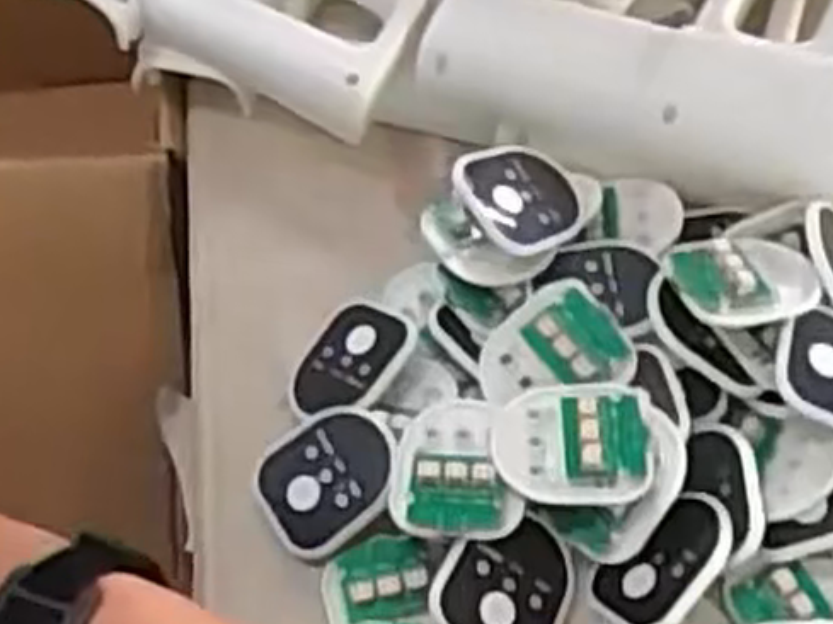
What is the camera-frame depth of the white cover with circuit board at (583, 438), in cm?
49.8
